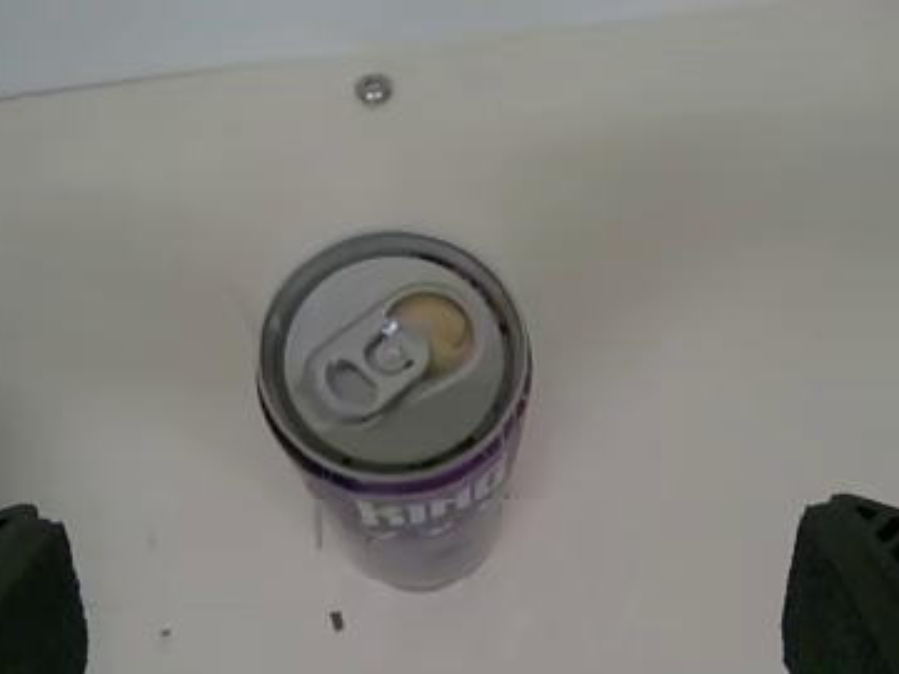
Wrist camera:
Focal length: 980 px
| width of the silver lid @ column 393, row 360 in scene | 4.4 cm |
| the silver lid @ column 393, row 360 distance from lens | 19.4 cm |
